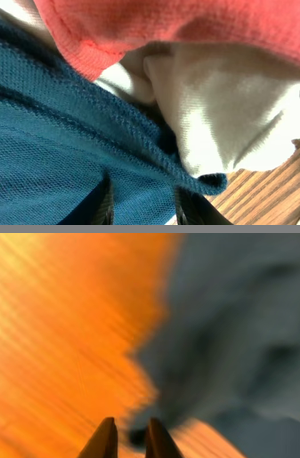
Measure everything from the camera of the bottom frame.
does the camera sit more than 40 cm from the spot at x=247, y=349 No
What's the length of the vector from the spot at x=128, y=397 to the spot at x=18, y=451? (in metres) 0.087
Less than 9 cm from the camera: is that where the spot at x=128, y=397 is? No
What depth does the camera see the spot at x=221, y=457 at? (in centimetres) 23.0
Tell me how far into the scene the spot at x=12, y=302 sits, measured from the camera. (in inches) 6.7
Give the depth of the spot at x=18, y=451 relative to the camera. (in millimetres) 202
